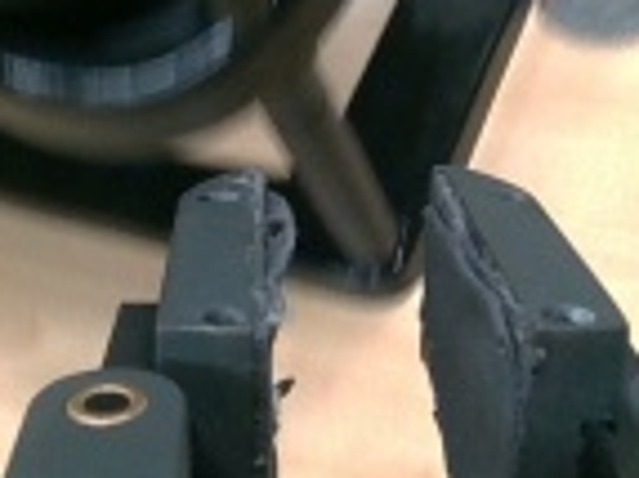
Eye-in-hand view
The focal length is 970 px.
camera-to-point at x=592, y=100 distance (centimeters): 28.0
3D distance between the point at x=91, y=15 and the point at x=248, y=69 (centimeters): 3.7
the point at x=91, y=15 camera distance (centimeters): 19.7
